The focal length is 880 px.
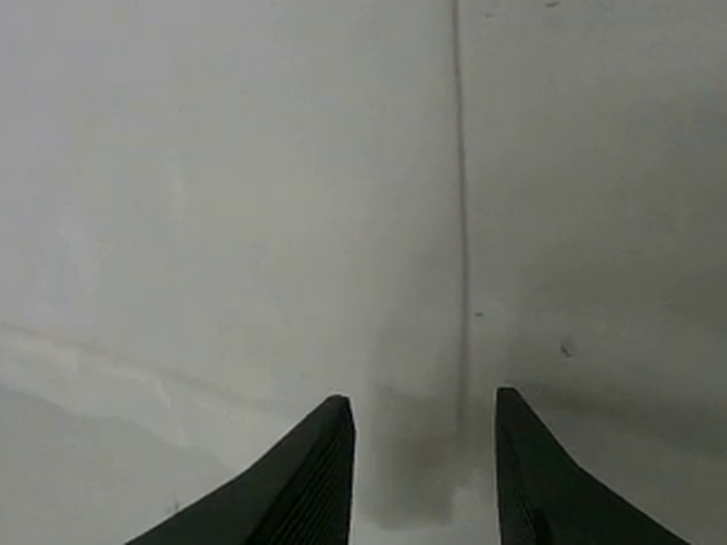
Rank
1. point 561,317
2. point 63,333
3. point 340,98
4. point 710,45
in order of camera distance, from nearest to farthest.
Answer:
point 710,45
point 561,317
point 340,98
point 63,333

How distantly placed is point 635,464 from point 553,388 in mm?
18

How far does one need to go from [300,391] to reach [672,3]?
4.26 inches

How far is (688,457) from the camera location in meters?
0.132

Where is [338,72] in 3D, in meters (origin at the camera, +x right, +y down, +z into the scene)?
(-0.004, -0.037, 0.163)

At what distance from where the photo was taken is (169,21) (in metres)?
0.190

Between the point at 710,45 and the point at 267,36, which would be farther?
the point at 267,36

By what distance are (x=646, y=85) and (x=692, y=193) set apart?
17 millimetres

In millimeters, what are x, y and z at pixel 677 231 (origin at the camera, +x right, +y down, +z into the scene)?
(47, -6, 127)

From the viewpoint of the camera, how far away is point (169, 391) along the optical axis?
0.218 metres

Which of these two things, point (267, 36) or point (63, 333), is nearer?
point (267, 36)

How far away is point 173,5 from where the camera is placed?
0.188 meters

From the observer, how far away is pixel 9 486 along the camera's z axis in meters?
0.283

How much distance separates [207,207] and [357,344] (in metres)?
0.048

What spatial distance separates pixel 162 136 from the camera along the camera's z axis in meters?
0.199

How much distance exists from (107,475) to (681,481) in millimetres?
165

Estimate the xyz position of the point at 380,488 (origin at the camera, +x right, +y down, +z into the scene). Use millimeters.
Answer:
(4, 44, 178)

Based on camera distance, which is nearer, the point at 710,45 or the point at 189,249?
the point at 710,45

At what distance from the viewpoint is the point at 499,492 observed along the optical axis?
0.475ft

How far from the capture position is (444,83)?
14.8 cm

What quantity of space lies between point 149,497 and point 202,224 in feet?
0.266

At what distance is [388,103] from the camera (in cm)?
15.7

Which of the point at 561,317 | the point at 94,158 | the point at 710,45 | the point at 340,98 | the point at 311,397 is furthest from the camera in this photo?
the point at 94,158
